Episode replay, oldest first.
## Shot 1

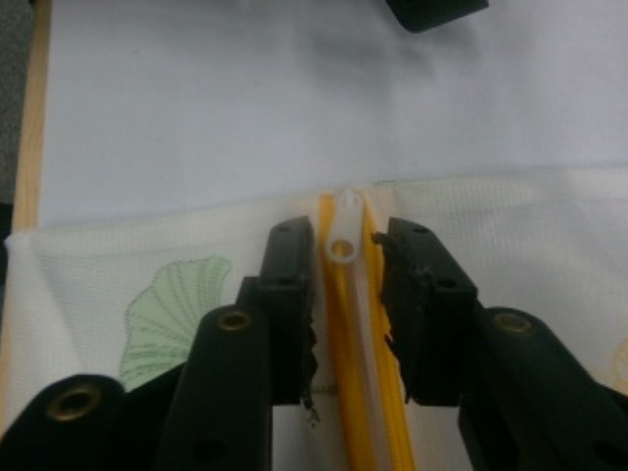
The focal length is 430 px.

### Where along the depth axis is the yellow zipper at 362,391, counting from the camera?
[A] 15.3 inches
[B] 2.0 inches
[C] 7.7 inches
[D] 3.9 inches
[D]

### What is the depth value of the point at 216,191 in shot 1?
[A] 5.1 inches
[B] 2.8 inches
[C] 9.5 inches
[A]

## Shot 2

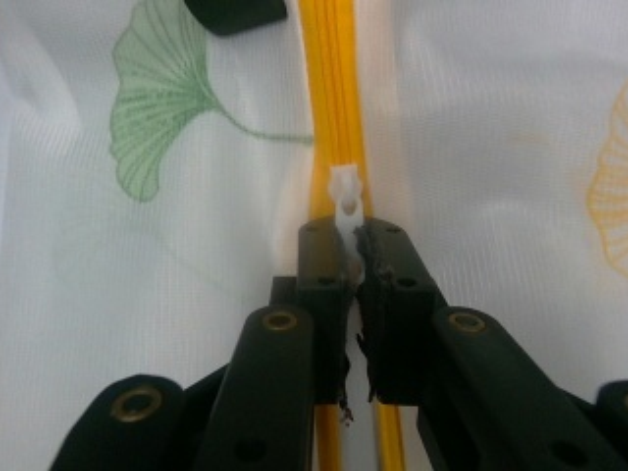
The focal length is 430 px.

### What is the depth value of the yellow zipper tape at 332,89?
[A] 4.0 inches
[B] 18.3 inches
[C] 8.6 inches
[A]

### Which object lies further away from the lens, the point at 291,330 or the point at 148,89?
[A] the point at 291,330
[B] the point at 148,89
[B]

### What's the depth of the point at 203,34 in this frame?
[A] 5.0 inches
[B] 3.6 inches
[A]

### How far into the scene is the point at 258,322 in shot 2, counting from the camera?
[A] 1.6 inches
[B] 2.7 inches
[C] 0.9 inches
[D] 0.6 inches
[B]

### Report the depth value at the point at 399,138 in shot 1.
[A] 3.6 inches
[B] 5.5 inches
[B]

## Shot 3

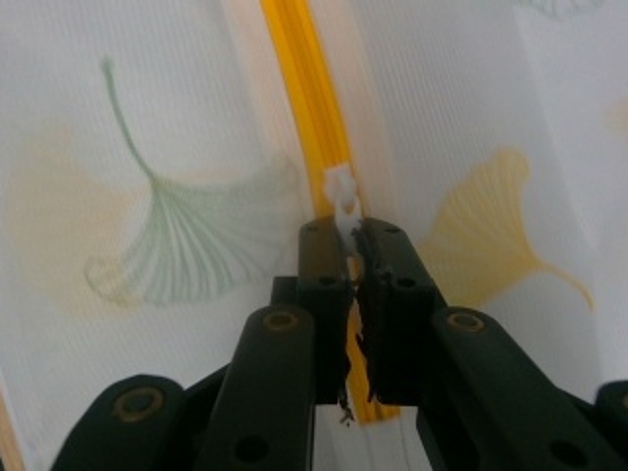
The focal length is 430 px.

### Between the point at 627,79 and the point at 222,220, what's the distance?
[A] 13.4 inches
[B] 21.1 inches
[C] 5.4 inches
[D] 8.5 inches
[C]

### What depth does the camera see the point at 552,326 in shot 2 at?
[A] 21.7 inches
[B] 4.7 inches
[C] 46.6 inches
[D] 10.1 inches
[B]

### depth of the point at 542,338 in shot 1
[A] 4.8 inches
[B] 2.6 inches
[B]

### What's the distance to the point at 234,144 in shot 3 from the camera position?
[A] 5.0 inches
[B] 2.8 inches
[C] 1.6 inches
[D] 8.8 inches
[A]

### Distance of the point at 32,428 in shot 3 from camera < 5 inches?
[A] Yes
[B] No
[A]

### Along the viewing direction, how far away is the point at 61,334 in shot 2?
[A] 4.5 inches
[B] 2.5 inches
[A]

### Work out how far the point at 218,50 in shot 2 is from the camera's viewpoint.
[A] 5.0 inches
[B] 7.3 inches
[A]

